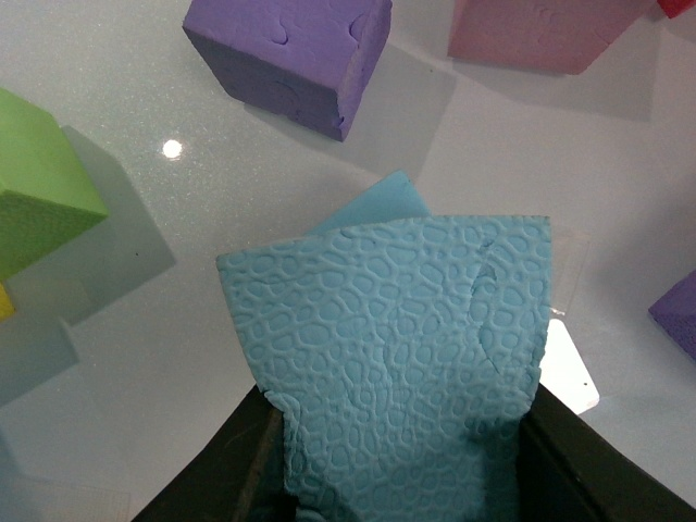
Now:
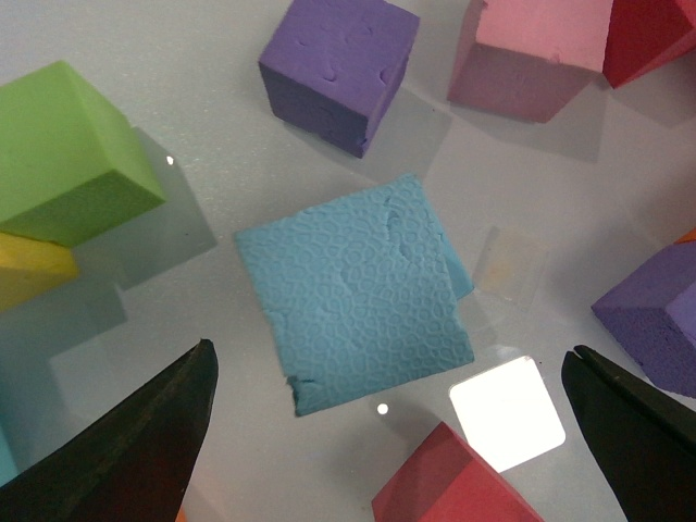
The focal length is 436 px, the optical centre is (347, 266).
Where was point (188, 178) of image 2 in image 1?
[134, 184]
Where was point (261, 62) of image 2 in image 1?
[186, 27]
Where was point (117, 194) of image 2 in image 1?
[31, 218]
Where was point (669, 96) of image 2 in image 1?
out of view
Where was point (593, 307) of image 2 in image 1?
[651, 310]
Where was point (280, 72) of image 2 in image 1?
[212, 38]
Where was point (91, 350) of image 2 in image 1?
[41, 400]
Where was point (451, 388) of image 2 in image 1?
hidden
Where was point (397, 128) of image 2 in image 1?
[387, 98]
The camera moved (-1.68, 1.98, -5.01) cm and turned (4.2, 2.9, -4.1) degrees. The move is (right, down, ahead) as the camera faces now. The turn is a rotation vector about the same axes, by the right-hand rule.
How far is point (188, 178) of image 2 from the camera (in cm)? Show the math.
Match in image 1: (134, 184)
Lens distortion: small
Corrected for the turn = (134, 184) rotated by (-4.2, -2.9, 4.1) degrees = (114, 199)
Shift in x = 114 - 188 = -74 px
Pixels from centre = 114 - 347 = -233 px
Depth = (focal length · move right - pixels from centre · move ahead) / shift = (436 · (-1.68) - (-233) · (-5.01)) / (-74) = (-732.48 - 1167.33) / (-74) = -1899.81 / (-74) = 25.7 cm
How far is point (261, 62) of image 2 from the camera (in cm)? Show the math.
Match in image 1: (186, 27)
Lens distortion: small
Corrected for the turn = (186, 27) rotated by (-4.2, -2.9, 4.1) degrees = (183, 52)
Shift in x = 183 - 261 = -78 px
Pixels from centre = 183 - 347 = -164 px
Depth = (focal length · move right - pixels from centre · move ahead) / shift = (436 · (-1.68) - (-164) · (-5.01)) / (-78) = (-732.48 - 821.64) / (-78) = -1554.12 / (-78) = 19.9 cm
